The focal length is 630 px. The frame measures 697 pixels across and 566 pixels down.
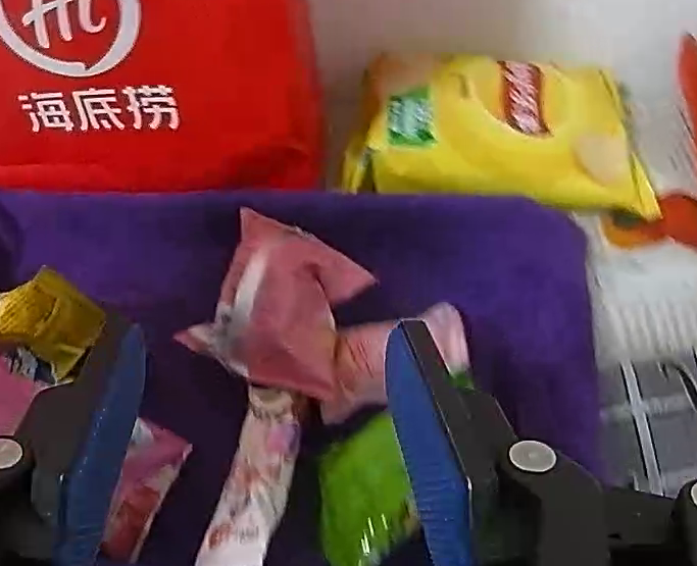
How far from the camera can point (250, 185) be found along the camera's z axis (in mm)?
345

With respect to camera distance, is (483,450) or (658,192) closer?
(483,450)

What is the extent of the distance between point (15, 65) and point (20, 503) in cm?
28.9

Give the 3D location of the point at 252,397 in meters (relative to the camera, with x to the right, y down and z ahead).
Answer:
(-0.041, 0.051, 0.272)

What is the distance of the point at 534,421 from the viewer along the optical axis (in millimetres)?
263

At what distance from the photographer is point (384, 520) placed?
8.54 inches

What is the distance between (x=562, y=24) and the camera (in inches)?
15.68

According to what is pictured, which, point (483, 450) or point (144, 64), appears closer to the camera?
point (483, 450)

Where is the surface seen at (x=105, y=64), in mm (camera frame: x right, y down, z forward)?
(-121, -108, 285)

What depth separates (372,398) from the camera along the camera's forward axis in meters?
0.285

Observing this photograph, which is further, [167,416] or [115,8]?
[167,416]

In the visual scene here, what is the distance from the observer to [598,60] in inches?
16.47

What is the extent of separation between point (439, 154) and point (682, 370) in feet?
0.586

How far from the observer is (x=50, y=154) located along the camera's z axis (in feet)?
1.100

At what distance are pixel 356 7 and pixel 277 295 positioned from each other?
0.218 meters

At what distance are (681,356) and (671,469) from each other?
6.1cm

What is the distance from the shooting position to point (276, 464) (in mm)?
251
